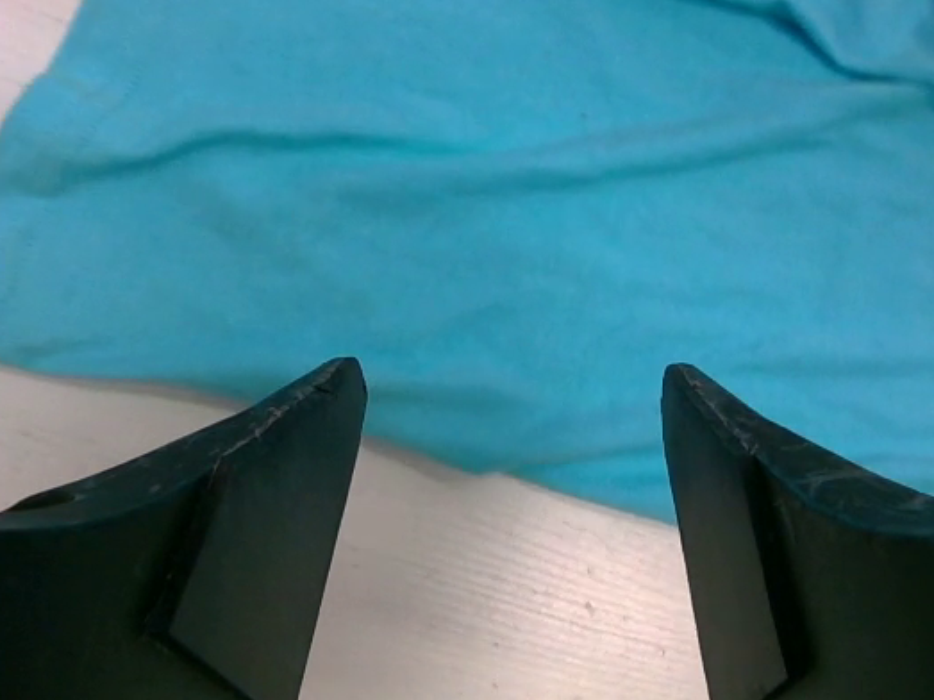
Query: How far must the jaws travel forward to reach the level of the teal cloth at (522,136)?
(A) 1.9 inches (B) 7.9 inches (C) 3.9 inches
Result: (C)
